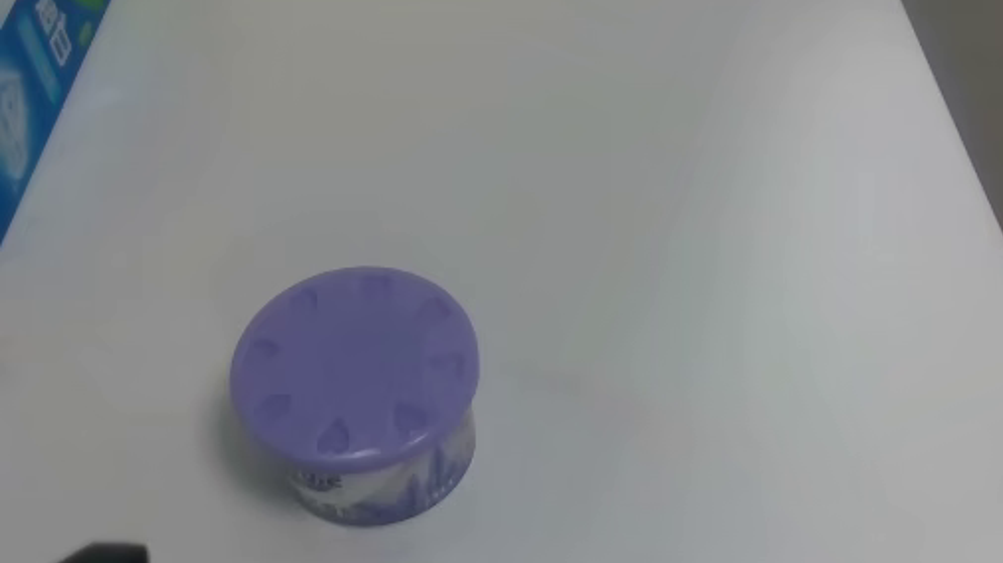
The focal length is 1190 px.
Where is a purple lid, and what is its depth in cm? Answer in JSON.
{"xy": [353, 371], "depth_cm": 37.7}
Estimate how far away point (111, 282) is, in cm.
47.7
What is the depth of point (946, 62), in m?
0.950
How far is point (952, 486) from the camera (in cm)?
42.0
